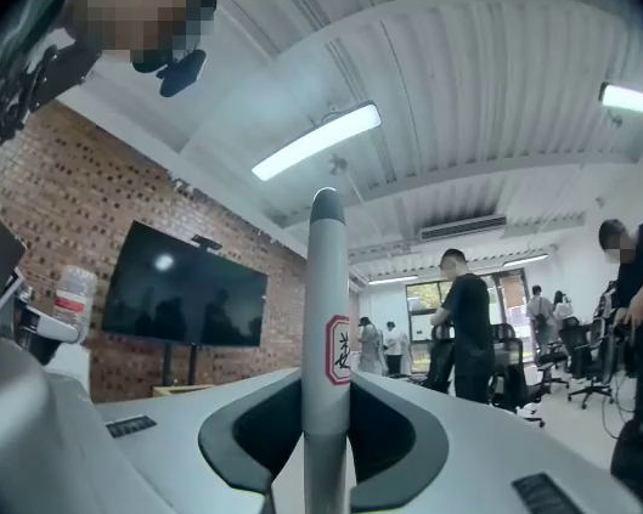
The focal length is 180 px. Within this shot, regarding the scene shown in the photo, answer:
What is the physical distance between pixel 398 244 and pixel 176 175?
12.129ft

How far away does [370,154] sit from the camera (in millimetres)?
1956

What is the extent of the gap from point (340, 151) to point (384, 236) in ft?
6.743

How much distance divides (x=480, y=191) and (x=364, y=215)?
6.155 ft

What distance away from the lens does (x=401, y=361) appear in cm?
401.3

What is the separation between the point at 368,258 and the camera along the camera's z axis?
12.974 ft

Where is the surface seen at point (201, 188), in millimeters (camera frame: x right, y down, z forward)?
(-1381, -796, 1867)

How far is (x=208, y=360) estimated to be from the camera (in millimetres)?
1568

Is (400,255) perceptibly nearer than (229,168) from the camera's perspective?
No

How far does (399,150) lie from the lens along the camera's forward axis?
6.054ft

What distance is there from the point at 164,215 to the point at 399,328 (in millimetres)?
5482

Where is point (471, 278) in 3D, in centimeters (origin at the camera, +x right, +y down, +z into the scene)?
(97.0, 12.9, 98.2)

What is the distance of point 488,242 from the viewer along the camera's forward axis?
2628mm

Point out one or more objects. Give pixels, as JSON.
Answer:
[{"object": "handle", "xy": [325, 327]}]

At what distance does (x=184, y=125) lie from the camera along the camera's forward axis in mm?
1542

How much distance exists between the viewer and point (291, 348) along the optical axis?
268.8 cm

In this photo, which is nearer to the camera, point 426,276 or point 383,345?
point 383,345

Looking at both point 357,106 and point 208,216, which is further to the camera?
point 208,216
